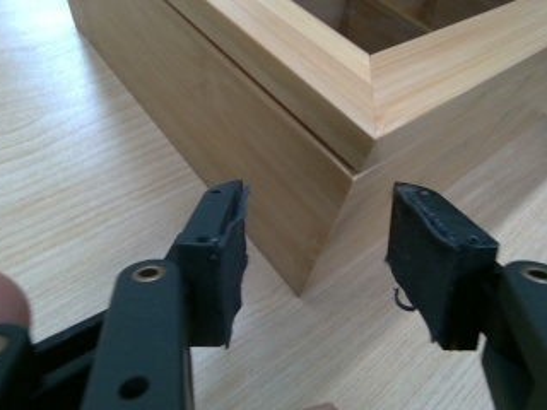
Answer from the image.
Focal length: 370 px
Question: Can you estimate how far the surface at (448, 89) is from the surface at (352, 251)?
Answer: Roughly 7.6cm.

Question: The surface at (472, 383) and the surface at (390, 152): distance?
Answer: Roughly 10.4cm.

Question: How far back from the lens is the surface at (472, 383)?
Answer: Roughly 13.9cm.

